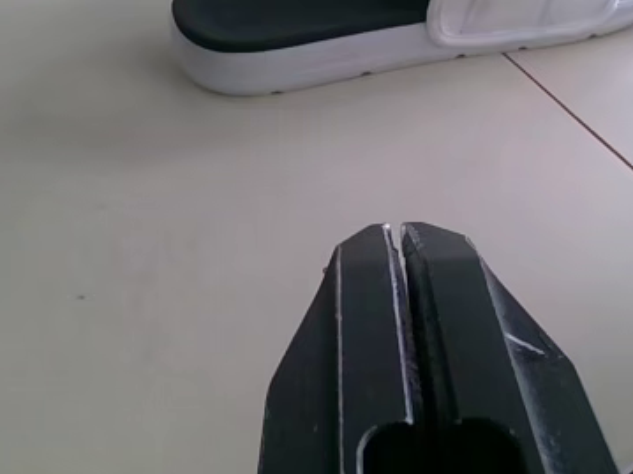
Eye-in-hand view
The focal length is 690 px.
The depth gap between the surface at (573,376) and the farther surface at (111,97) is 0.25 m.
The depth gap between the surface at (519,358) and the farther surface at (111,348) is 0.16 m.
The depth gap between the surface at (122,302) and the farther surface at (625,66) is 0.10 m.
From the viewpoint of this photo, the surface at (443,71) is 0.34 m away.
